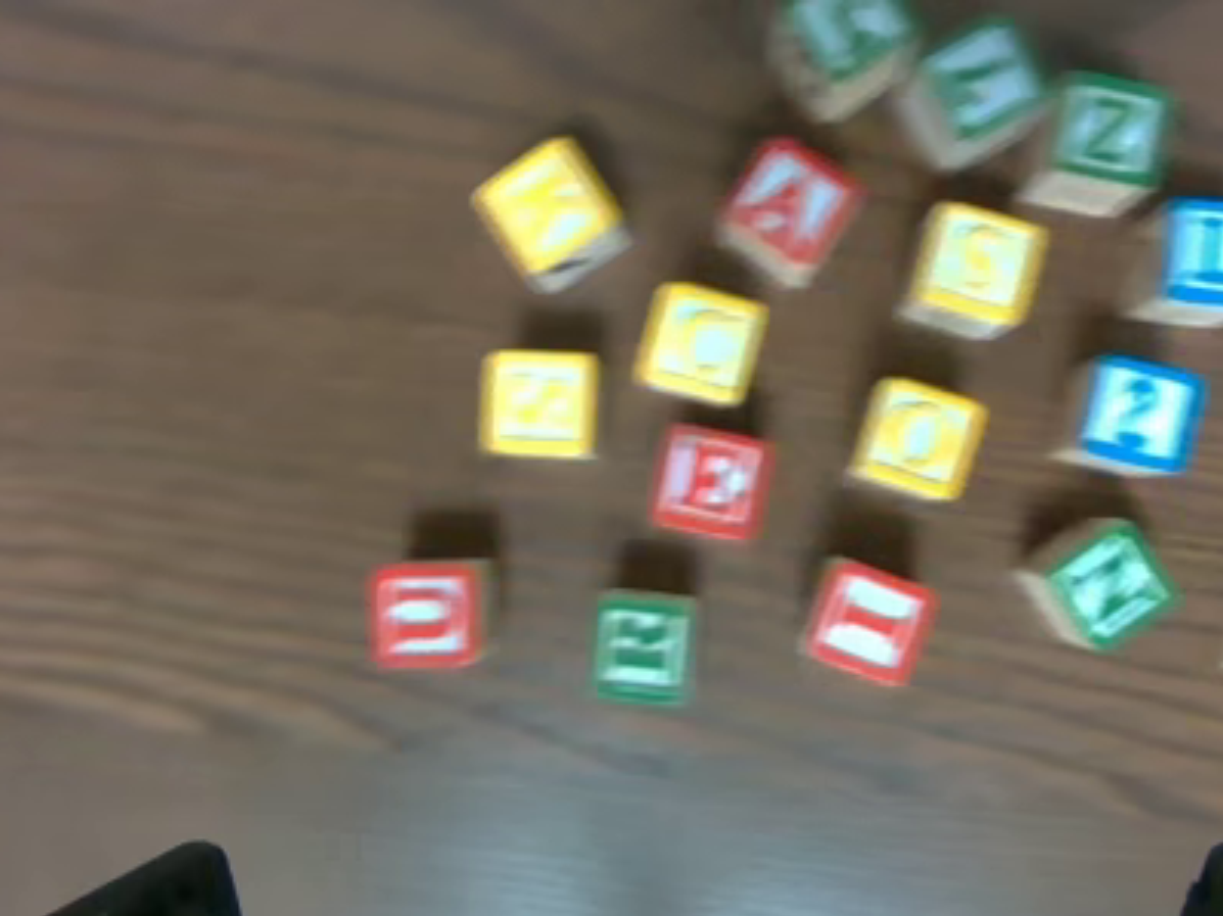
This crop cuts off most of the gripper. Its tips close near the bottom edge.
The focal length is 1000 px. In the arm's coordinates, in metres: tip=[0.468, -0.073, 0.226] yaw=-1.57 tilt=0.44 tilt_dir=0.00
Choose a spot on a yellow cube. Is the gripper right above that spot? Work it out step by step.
Yellow cube: pixel (706, 323)
Going straight down, the gripper lands at: (699, 647)
Gap right in the picture ≈ 0.001 m
Gap up in the picture ≈ 0.099 m
Picture right, in the arm's axes = (cos(yaw), sin(yaw)) = (cos(-1.57), sin(-1.57)) = (0.001, -1.000)
Picture up, in the arm's axes = (-sin(yaw), cos(yaw)) = (1.000, 0.001)
Move = gap right × picture right + gap up × picture up = 0.001 × (0.001, -1.000) + 0.099 × (1.000, 0.001) = (0.099, -0.001) m
New position = tip + move = (0.468, -0.073) + (0.099, -0.001) = (0.567, -0.074) m
Length of the move = √(0.099² + (-0.001)²) = 0.099 m
Lined up (within 0.02 m)? 0.099 ≥ 0.02, so no
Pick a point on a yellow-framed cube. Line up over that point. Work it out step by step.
Yellow-framed cube: pixel (534, 424)
Going straight down, the gripper lands at: (699, 647)
Gap right in the picture ≈ -0.049 m
Gap up in the picture ≈ 0.069 m
Picture right, in the arm's axes = (cos(yaw), sin(yaw)) = (cos(-1.57), sin(-1.57)) = (0.001, -1.000)
Picture up, in the arm's axes = (-sin(yaw), cos(yaw)) = (1.000, 0.001)
Move = gap right × picture right + gap up × picture up = -0.049 × (0.001, -1.000) + 0.069 × (1.000, 0.001) = (0.069, 0.049) m
New position = tip + move = (0.468, -0.073) + (0.069, 0.049) = (0.537, -0.024) m
Length of the move = √(0.069² + 0.049²) = 0.085 m
Lined up before the move (within 0.02 m)? 0.085 ≥ 0.02, so no
